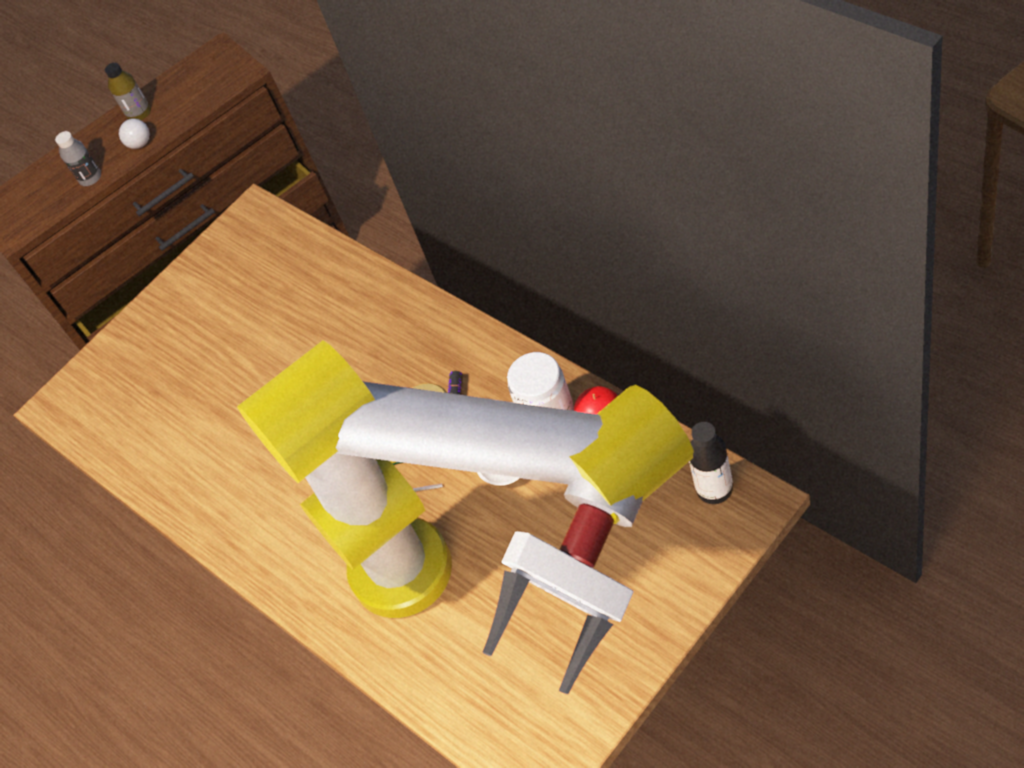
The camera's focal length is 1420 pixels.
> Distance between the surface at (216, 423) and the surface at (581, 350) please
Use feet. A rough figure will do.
3 feet
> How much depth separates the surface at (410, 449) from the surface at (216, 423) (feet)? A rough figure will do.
2 feet
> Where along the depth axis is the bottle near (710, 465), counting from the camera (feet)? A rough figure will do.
6 feet
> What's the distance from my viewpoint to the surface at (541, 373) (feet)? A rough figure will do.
6 feet
